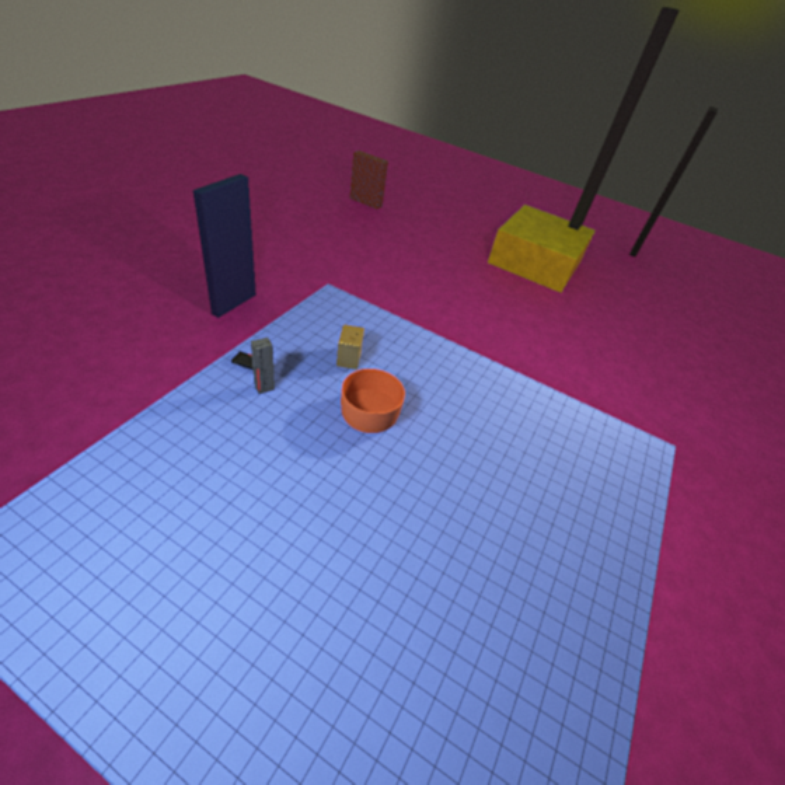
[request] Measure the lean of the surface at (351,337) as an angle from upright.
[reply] 89 deg
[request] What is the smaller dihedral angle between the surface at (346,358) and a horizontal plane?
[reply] 90 deg
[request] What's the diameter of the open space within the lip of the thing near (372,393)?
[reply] 11 cm
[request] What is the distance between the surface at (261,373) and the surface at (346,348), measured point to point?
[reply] 17 cm
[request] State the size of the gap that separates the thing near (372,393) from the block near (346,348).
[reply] 6 cm
